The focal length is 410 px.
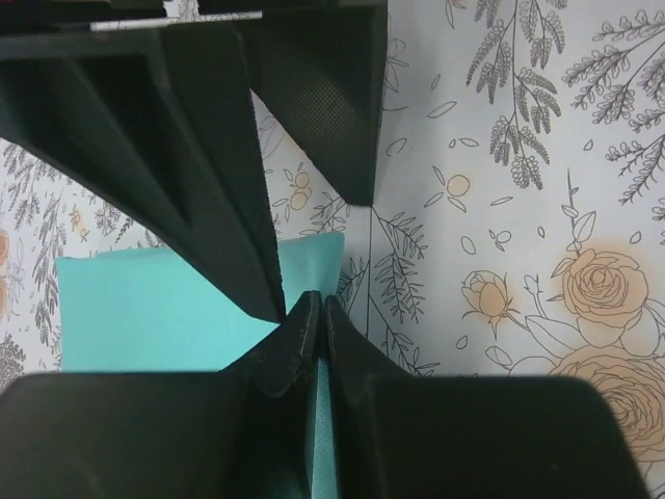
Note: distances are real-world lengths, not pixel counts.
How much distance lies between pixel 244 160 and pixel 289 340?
0.141ft

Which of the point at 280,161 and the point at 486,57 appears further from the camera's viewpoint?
the point at 280,161

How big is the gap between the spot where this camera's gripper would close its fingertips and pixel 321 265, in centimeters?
1.9

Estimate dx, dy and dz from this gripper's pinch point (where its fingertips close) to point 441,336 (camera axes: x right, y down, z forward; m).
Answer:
(0.050, 0.016, 0.019)

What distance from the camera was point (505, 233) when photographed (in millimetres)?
161

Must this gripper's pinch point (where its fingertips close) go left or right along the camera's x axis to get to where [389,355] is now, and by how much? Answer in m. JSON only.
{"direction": "right", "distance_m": 0.030}

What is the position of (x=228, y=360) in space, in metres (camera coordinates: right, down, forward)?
(-0.050, 0.056, 0.212)

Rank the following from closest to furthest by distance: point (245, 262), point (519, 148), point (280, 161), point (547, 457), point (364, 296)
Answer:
point (547, 457)
point (245, 262)
point (519, 148)
point (364, 296)
point (280, 161)

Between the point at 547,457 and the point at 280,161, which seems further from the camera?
the point at 280,161

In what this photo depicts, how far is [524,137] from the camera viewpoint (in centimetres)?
16.1

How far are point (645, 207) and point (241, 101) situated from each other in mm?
143

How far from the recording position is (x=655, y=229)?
14.0cm

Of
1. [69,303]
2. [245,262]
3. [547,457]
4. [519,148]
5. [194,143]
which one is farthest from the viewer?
[69,303]

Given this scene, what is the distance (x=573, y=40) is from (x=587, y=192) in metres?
0.061

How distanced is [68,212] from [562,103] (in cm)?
30.8

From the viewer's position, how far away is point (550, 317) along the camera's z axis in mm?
152

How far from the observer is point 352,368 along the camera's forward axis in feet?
0.264

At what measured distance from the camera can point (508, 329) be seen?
0.158 meters

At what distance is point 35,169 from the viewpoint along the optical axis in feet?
1.026

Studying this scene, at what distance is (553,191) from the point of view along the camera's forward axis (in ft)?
0.509

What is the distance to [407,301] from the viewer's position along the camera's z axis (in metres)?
0.176

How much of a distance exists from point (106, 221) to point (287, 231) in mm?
142

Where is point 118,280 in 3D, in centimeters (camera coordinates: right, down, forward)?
(-12.9, 1.7, 25.4)

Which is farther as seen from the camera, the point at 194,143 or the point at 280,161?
the point at 280,161

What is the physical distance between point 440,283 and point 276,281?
0.087m

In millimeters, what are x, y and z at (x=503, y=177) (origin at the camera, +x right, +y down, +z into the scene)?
(72, -31, 163)

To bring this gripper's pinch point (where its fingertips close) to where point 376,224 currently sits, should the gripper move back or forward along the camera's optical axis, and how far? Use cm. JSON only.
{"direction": "forward", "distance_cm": 3.6}
